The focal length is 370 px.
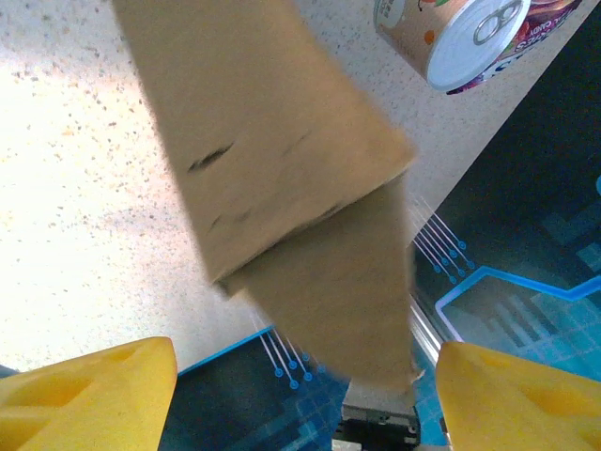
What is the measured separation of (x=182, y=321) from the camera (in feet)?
1.754

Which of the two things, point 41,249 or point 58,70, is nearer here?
point 58,70

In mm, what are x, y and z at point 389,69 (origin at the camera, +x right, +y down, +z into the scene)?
(76, -133, 312)

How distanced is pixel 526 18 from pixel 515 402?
0.345m

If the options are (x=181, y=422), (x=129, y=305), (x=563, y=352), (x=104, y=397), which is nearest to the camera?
(x=104, y=397)

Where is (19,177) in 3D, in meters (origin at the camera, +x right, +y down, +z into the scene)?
(-0.168, -0.029, 0.216)

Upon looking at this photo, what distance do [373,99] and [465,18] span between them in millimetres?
127

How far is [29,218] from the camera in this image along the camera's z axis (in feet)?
0.799

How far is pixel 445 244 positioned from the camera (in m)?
0.763

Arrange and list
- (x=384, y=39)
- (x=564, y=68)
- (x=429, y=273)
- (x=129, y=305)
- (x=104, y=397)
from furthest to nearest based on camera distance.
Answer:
(x=429, y=273)
(x=564, y=68)
(x=129, y=305)
(x=384, y=39)
(x=104, y=397)

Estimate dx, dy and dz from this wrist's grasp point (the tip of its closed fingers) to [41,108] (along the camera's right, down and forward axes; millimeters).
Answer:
(-138, -96, 98)

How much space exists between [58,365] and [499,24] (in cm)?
28.5

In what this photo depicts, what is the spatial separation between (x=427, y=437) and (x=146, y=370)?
90.5cm

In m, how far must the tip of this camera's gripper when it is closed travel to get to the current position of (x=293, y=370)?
0.808

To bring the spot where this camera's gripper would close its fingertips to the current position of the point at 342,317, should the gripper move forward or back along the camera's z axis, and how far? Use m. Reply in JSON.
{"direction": "back", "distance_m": 0.019}

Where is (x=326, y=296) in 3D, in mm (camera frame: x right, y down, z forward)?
(5, 15, 75)

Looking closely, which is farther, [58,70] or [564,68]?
[564,68]

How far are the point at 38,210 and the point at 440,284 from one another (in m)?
0.777

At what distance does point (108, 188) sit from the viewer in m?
0.259

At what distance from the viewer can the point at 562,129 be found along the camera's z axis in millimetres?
482

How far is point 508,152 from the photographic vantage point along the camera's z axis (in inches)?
22.08

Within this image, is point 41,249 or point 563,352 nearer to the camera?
point 41,249

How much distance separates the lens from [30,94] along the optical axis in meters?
0.183

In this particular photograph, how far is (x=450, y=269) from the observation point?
2.556ft

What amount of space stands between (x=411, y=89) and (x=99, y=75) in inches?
10.76

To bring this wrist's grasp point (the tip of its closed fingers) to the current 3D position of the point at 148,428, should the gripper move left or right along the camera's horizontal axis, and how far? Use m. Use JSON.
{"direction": "left", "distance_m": 0.035}

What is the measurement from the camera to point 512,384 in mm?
68
